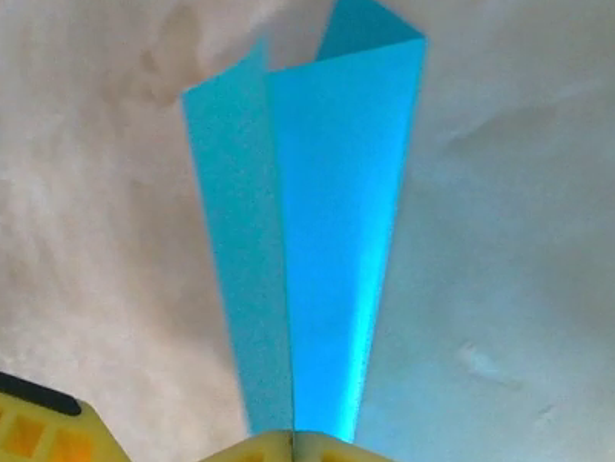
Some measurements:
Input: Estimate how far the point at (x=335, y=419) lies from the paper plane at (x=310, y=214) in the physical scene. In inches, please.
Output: ~2.1 inches
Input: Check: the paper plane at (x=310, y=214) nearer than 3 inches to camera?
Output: no
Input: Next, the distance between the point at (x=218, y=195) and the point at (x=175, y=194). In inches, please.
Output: 1.3 inches or so.
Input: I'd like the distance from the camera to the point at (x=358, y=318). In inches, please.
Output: Around 5.6 inches.
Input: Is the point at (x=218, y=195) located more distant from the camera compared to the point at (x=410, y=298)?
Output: yes
